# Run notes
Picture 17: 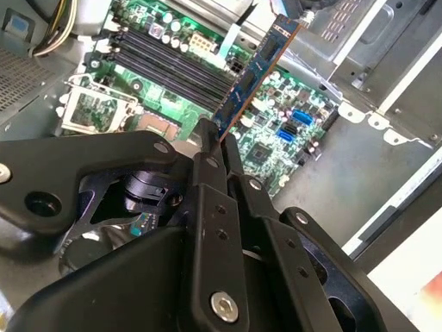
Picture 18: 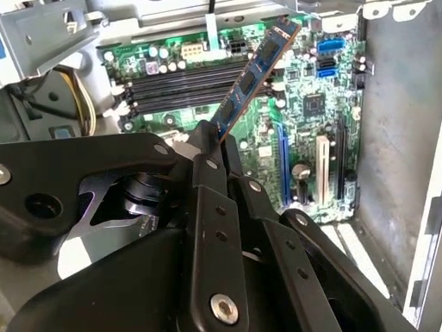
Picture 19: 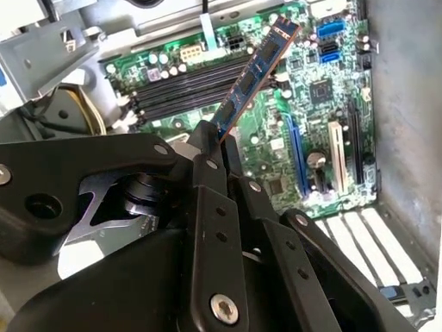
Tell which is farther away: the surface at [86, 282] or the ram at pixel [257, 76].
The ram at pixel [257, 76].
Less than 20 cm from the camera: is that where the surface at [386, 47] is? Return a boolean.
False
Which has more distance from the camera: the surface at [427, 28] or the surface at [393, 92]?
The surface at [393, 92].
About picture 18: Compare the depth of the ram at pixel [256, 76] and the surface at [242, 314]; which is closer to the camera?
The surface at [242, 314].
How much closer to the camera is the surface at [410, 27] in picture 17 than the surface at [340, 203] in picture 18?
9.2 cm.
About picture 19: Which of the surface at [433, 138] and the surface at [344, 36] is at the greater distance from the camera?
The surface at [344, 36].
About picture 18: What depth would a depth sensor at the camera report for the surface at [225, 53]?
31.4 cm.
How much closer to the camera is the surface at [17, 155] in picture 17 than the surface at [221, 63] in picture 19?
24.1 cm.
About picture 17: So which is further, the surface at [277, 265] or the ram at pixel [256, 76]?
The ram at pixel [256, 76].
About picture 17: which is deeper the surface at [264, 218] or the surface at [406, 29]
The surface at [406, 29].
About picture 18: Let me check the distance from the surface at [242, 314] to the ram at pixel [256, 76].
10.5 cm.
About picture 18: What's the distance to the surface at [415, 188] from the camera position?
28.6 cm.
